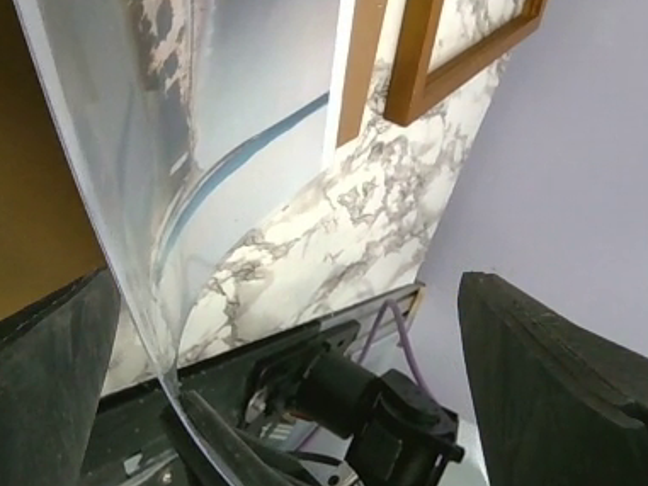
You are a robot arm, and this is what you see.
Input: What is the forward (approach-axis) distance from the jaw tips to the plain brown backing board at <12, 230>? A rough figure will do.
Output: approximately 7 cm
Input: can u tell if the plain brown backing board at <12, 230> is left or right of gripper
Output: left
